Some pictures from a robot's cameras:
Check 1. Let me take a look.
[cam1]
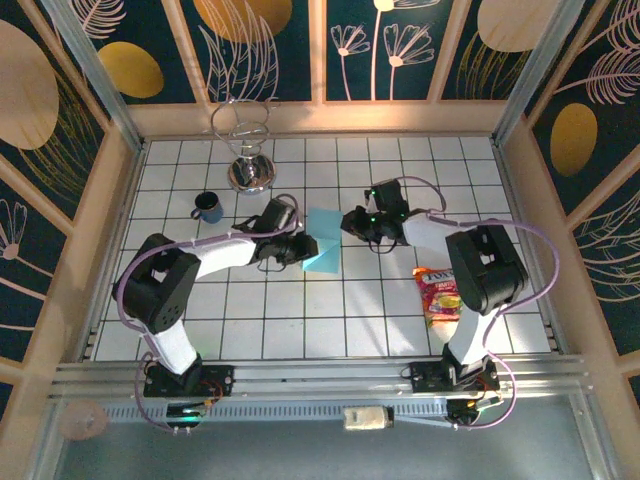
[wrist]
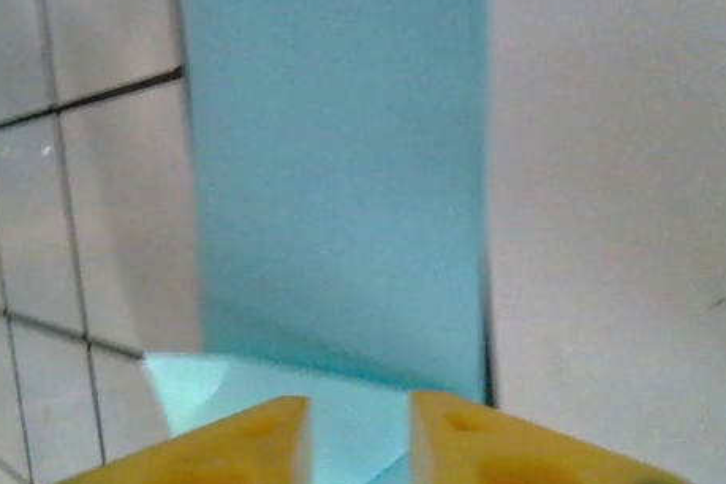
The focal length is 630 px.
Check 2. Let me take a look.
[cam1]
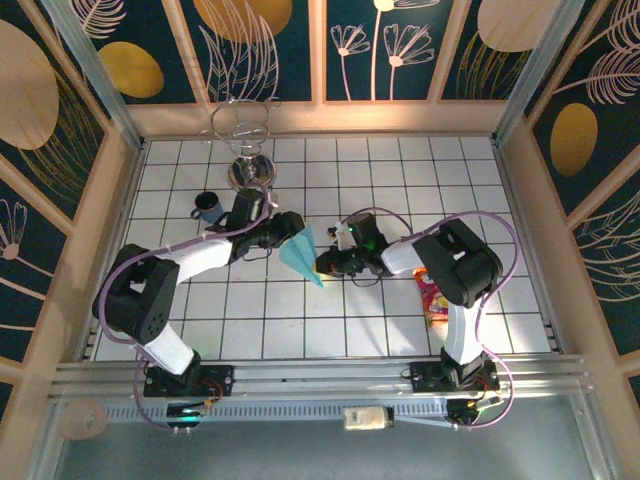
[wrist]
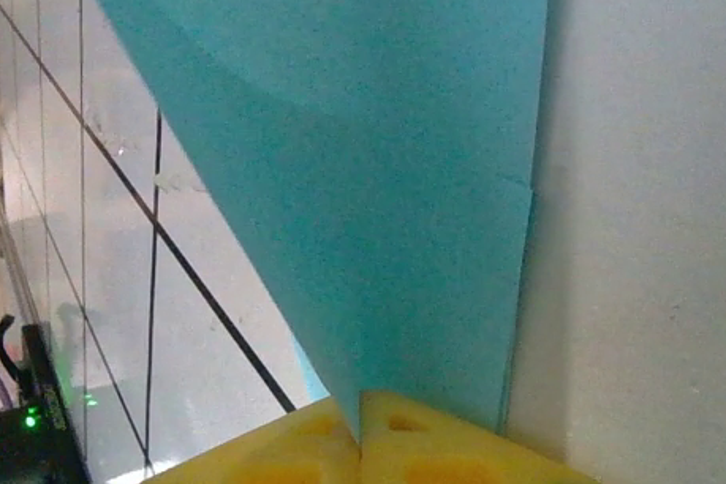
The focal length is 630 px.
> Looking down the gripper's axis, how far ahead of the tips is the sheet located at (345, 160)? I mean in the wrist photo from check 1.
72 mm
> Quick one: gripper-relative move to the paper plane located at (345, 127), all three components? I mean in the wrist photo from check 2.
left: 2 mm, up: 46 mm and forward: 3 mm
